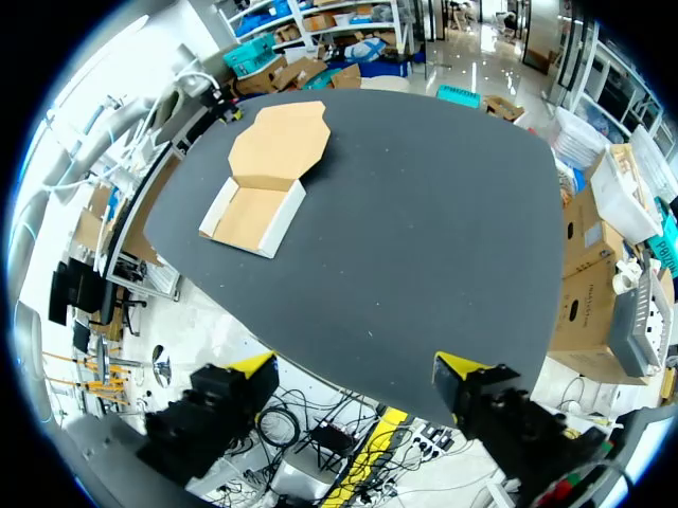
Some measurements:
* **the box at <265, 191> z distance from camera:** 423 millimetres
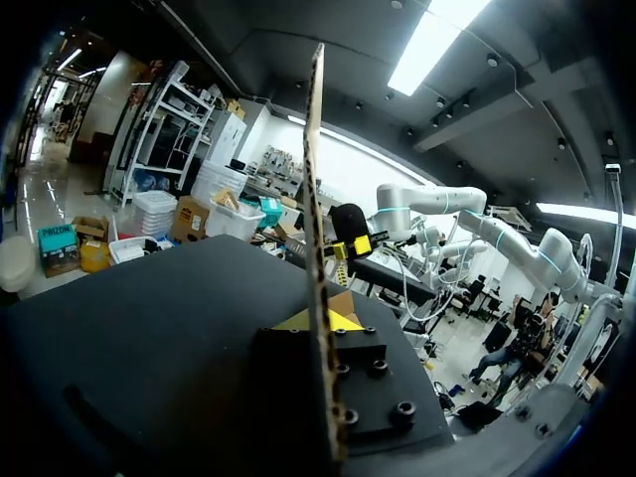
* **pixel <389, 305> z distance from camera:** 2098 millimetres
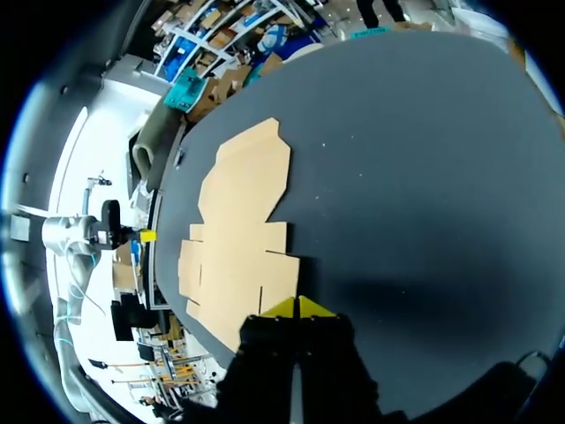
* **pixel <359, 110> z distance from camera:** 189 millimetres
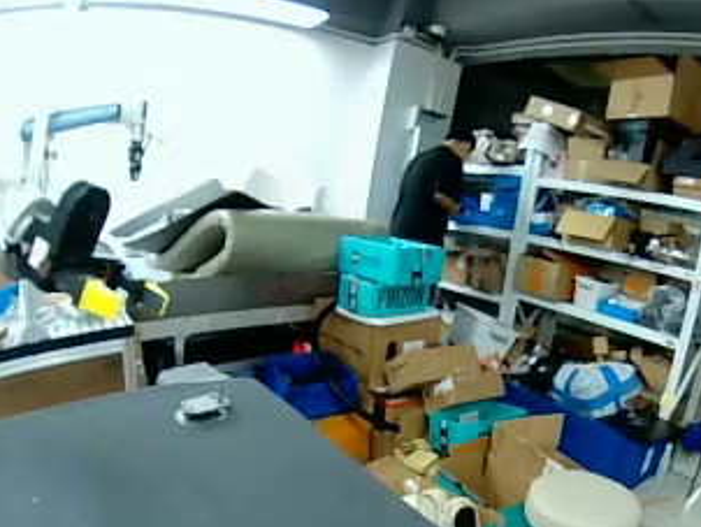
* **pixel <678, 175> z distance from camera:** 2009 millimetres
